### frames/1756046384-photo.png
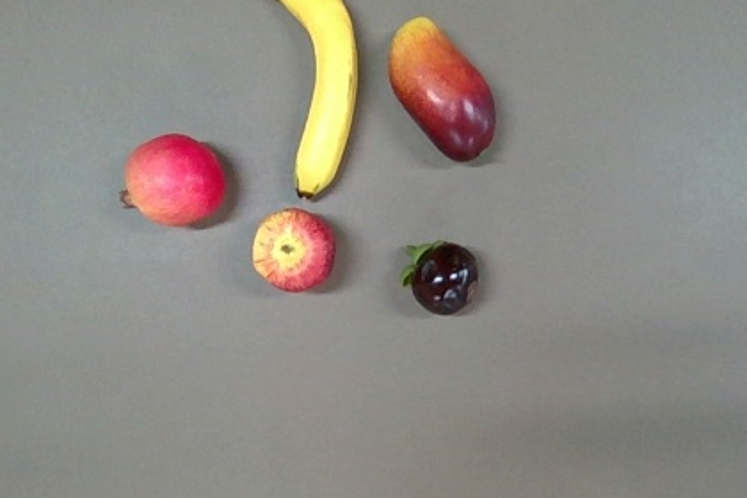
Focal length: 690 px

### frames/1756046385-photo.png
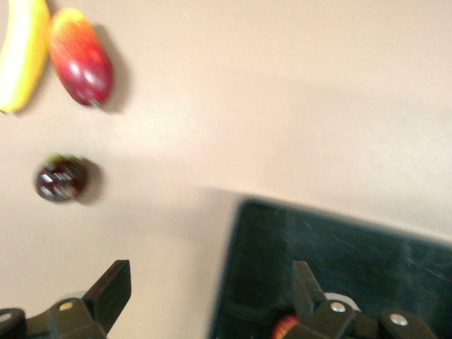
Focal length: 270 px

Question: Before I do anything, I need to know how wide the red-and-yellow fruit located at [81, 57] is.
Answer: 62 mm

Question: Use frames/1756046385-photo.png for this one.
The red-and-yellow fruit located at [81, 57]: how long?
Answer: 121 mm

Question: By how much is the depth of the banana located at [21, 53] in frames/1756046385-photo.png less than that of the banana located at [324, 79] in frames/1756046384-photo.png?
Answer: 207 mm

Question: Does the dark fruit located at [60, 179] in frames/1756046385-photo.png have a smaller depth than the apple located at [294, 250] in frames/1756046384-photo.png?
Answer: Yes

